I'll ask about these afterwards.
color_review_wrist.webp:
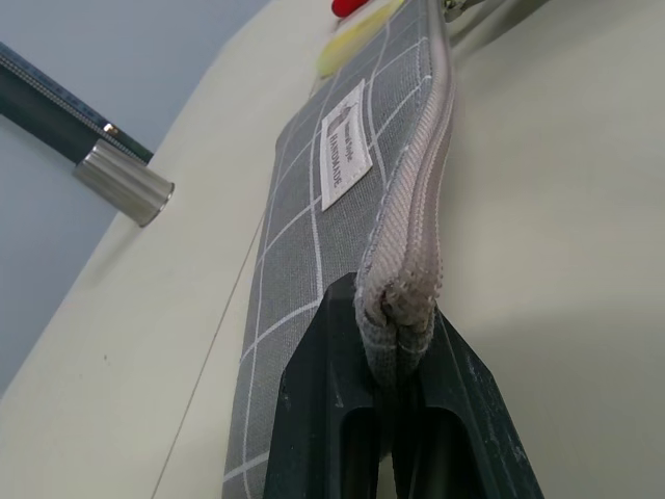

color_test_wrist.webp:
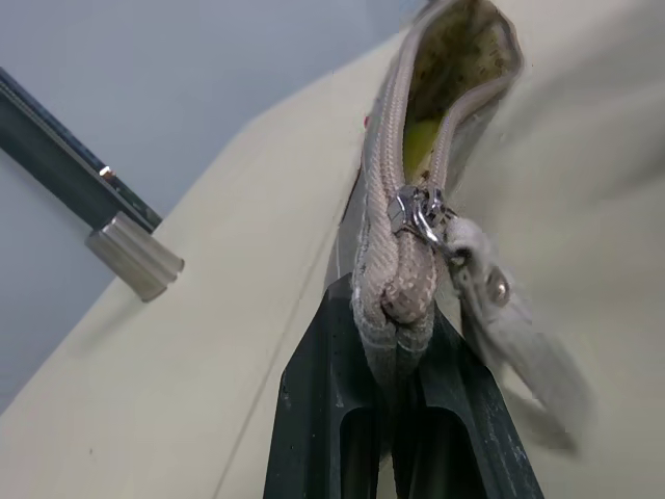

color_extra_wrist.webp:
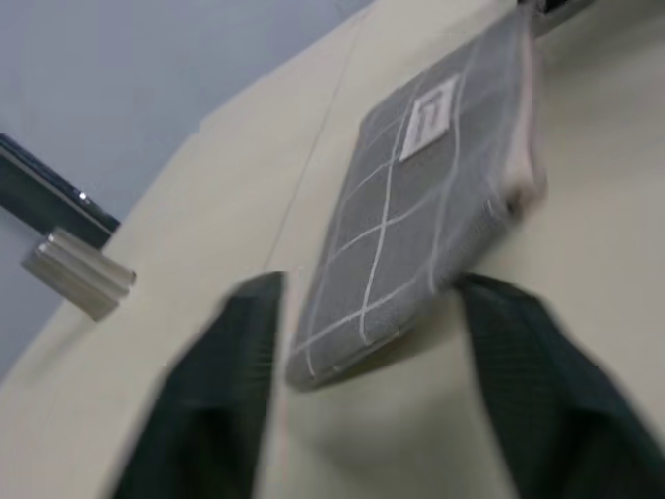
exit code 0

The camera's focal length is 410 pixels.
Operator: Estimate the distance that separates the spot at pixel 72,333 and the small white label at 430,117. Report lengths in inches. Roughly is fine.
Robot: About 18 inches.
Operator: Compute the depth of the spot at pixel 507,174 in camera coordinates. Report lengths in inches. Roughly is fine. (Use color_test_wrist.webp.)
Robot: About 9 inches.
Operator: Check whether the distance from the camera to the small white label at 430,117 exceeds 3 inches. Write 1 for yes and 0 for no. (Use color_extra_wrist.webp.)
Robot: 1
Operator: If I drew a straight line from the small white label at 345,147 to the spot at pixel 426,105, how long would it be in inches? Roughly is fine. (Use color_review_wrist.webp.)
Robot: About 2 inches.
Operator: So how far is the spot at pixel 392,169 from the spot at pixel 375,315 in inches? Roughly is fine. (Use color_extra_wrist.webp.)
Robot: About 3 inches.
